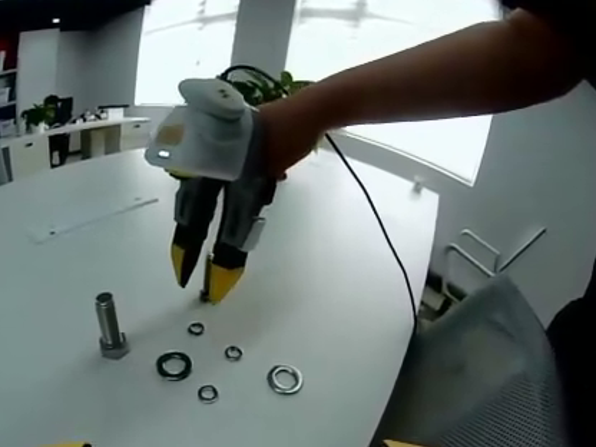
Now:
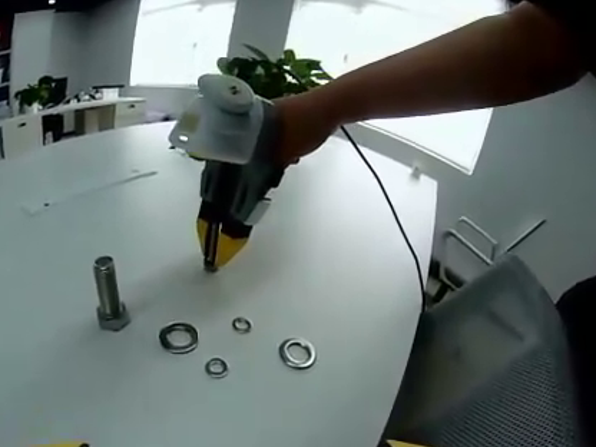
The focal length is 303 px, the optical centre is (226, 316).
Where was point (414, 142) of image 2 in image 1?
[416, 156]
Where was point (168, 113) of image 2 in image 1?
hidden
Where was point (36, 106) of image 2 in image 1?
[42, 126]
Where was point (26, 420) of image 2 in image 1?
[35, 440]
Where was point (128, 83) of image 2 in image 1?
[132, 103]
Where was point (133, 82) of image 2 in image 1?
[138, 102]
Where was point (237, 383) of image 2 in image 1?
[227, 408]
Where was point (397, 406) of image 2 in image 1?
[383, 427]
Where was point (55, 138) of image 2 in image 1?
[61, 158]
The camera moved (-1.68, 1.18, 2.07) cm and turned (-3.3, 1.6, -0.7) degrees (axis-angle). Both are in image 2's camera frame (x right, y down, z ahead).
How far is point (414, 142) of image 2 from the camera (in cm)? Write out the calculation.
Match in image 1: (416, 156)
Lens distortion: too large to triangulate
Depth ≈ 178.6 cm
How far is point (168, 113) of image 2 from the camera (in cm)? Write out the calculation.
Match in image 1: hidden, so can't triangulate
Depth ≈ 326.9 cm
